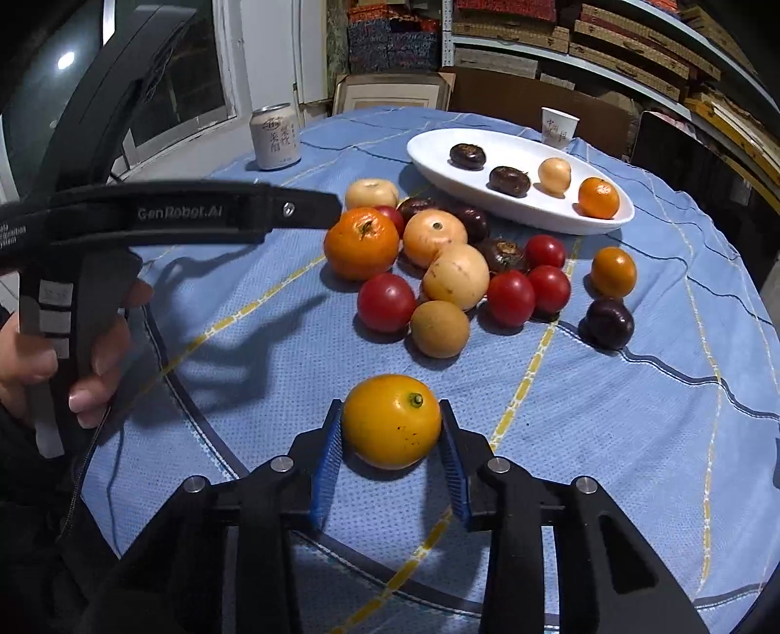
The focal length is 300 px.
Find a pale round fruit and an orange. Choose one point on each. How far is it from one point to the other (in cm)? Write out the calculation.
Pale round fruit: at (458, 273), depth ~ 14.2 cm
Orange: at (361, 245), depth ~ 16.2 cm
Gap across the image ~ 5.3 cm
Depth gap = 16.2 - 14.2 = 2.0 cm
Total distance = sqrt(gap across the image**2 + depth gap**2) = sqrt(5.3**2 + 2.0**2) = 5.7 cm
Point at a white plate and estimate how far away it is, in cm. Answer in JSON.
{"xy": [537, 210], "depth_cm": 18.6}
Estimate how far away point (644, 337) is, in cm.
15.3
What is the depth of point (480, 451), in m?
0.08
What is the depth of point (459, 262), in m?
0.14
